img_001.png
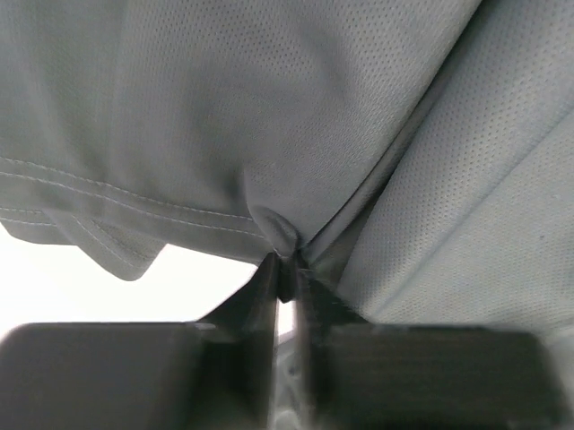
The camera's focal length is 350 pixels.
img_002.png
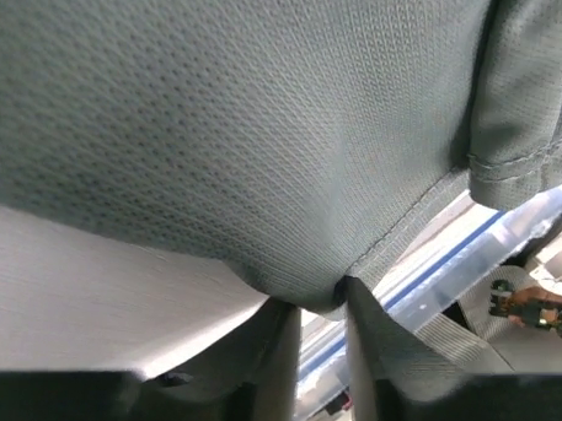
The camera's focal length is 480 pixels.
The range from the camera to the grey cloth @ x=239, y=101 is 69 millimetres.
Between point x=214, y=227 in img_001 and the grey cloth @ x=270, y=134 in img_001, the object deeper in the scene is point x=214, y=227 in img_001.
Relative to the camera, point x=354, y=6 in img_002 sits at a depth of 68 millimetres.
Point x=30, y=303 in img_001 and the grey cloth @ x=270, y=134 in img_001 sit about 211 millimetres from each other.
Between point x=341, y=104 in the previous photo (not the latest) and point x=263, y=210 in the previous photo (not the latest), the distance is 49 millimetres.
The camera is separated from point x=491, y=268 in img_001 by 123 millimetres.
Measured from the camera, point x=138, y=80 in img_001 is 117 millimetres away.
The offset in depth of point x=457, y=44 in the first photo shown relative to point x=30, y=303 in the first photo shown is -138 millimetres.
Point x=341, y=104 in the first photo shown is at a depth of 102 millimetres.
